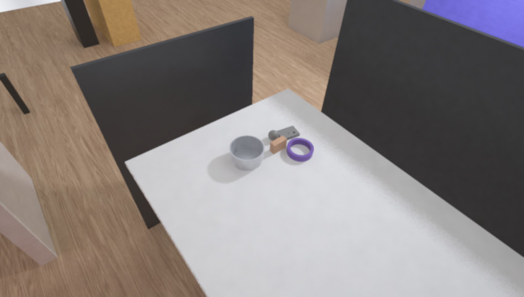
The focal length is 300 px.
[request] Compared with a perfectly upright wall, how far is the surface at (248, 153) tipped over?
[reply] 90°
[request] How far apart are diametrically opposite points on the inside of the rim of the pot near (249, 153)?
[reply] 11.3 centimetres
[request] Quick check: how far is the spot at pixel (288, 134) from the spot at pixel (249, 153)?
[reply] 17.5 centimetres
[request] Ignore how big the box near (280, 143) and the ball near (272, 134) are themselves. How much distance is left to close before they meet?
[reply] 1.9 centimetres
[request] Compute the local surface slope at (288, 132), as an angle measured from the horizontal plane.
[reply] 0°
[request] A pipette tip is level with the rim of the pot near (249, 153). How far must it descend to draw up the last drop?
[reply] 5.7 centimetres
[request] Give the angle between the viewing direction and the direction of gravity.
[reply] 44°
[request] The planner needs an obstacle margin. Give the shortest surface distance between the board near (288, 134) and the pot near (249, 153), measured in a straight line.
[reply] 10.1 centimetres
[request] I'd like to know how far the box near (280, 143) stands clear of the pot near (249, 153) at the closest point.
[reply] 3.1 centimetres
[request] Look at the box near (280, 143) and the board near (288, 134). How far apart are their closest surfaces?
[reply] 1.1 centimetres
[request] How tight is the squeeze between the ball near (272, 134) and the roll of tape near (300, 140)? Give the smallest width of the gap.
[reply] 4.7 centimetres
